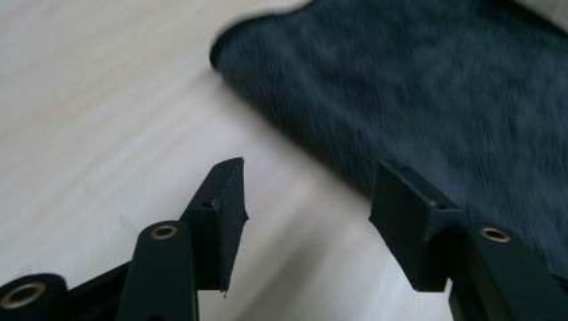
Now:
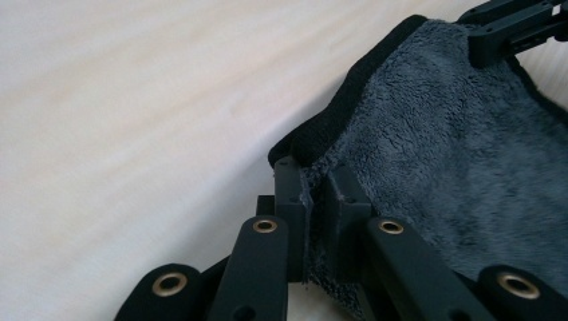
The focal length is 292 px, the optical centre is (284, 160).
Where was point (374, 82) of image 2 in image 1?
out of view
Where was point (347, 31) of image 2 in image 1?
out of view
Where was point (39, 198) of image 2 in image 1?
[47, 77]
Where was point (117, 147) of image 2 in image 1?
[104, 41]
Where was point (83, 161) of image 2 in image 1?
[78, 51]
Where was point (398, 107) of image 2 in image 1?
out of view
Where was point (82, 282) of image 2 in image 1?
[86, 126]
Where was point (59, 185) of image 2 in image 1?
[62, 68]
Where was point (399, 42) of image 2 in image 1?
out of view
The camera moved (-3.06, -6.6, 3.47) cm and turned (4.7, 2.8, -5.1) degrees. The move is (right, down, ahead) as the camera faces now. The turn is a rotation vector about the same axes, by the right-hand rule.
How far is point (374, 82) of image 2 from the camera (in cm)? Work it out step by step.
Same point in image 1: out of view, so can't triangulate
Depth ~ 13.8 cm
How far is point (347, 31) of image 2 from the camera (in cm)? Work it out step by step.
Same point in image 1: out of view, so can't triangulate
Depth ~ 24.4 cm
